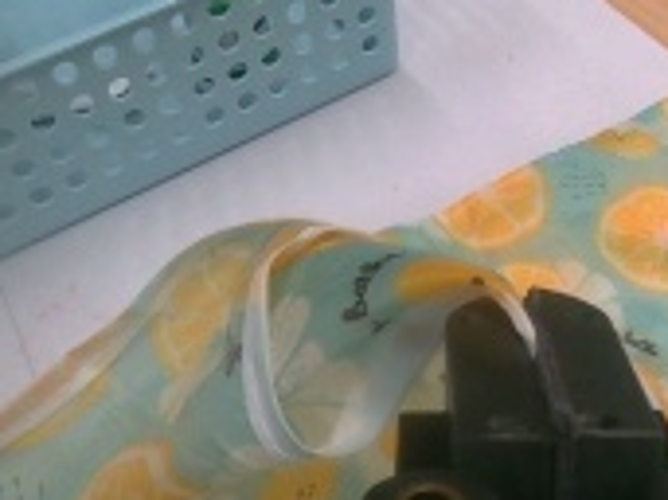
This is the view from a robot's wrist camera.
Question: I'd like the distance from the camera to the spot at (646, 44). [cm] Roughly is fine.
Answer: ~39cm

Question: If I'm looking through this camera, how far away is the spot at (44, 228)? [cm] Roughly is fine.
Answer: ~36cm

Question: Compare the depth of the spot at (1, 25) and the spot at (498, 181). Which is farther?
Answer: The spot at (1, 25)

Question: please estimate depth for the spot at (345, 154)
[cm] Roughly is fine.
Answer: ~37cm

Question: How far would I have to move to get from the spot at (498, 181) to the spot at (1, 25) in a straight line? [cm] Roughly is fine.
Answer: ~28cm

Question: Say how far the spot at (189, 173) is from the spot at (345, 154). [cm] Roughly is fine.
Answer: ~7cm

